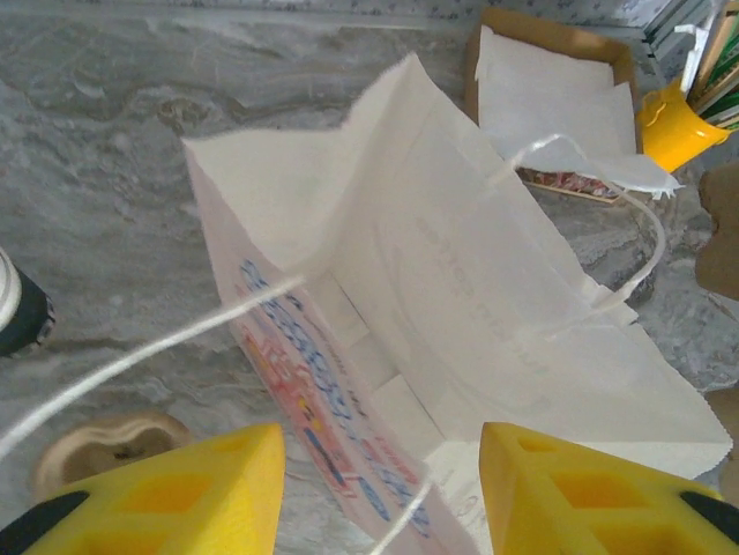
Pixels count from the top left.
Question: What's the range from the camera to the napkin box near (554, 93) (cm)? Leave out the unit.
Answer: 58.7

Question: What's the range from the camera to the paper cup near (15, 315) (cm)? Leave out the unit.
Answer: 32.4

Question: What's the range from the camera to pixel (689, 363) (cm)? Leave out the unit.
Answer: 53.3

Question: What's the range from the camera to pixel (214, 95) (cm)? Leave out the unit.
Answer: 50.9

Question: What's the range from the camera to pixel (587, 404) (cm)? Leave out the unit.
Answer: 19.9

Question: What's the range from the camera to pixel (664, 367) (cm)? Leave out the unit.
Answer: 17.6

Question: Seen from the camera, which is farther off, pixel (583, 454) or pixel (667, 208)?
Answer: pixel (667, 208)

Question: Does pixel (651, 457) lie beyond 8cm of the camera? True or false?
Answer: true

